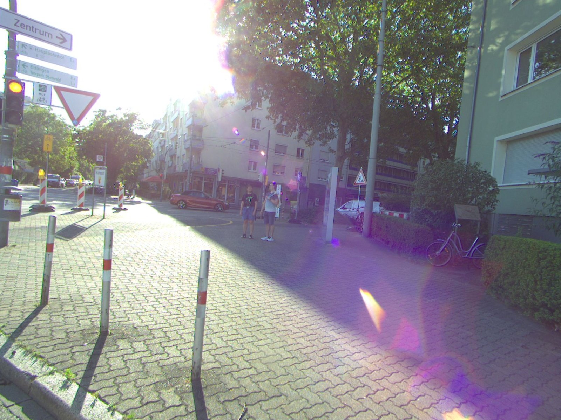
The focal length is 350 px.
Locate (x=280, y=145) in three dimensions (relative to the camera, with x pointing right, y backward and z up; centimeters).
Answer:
(1, -4831, 868)

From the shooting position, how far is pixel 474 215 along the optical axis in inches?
342

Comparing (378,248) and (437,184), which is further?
(378,248)

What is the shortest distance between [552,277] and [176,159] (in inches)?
2053

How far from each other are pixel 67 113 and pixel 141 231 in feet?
14.0

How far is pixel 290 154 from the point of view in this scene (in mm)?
49047

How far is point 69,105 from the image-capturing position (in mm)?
7258

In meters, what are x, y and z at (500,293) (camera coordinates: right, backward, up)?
(3.51, -5.32, -1.29)

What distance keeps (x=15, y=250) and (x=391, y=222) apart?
30.9 feet

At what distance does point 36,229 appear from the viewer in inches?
369

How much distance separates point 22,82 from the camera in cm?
684

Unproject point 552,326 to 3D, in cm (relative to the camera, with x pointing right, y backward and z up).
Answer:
(364, -441, -150)

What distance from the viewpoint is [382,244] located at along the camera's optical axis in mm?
11992

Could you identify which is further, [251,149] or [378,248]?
[251,149]

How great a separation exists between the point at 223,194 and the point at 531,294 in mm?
46382

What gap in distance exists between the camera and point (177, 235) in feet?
34.0

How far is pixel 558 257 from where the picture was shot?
4.10m

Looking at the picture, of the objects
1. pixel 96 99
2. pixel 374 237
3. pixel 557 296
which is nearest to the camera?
pixel 557 296

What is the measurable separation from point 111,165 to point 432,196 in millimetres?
43438

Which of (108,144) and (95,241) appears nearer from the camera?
(95,241)

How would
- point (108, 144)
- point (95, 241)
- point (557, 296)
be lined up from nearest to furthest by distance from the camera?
point (557, 296) < point (95, 241) < point (108, 144)

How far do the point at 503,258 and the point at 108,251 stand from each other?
7.27 m

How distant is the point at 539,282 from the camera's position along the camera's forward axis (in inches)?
174
